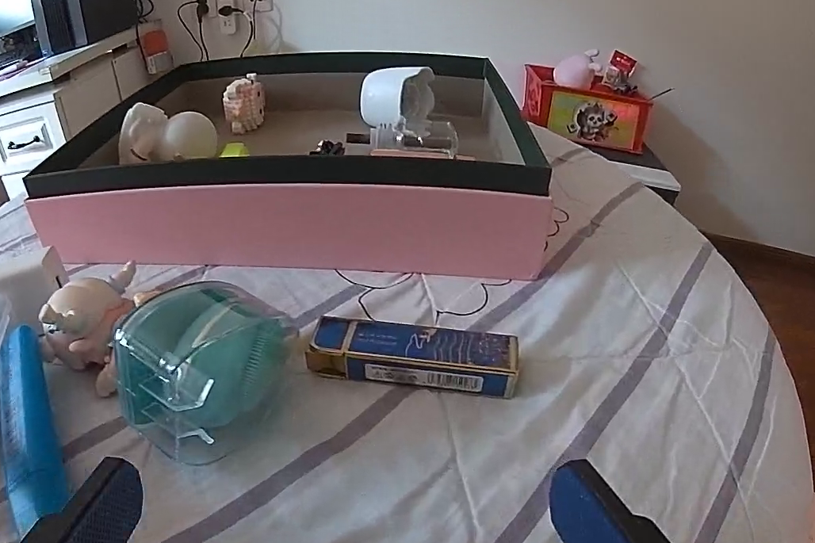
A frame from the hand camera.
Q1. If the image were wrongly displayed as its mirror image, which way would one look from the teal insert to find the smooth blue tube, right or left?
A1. right

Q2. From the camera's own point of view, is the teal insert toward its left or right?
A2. left

